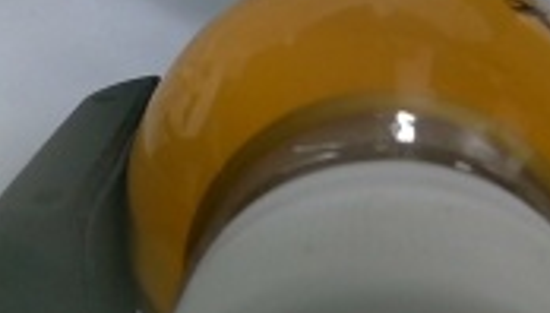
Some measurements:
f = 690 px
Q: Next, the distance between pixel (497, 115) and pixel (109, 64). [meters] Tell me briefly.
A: From pixel (497, 115) to pixel (109, 64) it is 0.162 meters.
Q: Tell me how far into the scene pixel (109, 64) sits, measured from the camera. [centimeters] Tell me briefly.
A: The z-distance from the camera to pixel (109, 64) is 21.3 centimeters.
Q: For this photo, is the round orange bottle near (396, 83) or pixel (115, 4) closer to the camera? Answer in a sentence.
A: Of the round orange bottle near (396, 83) and pixel (115, 4), the shallower in depth is the round orange bottle near (396, 83).
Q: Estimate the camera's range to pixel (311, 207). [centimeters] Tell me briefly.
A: From the lens, pixel (311, 207) is about 6.1 centimeters away.
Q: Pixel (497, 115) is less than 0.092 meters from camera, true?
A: yes
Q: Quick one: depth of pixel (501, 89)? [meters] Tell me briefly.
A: The distance between the lens and pixel (501, 89) is 0.072 meters.
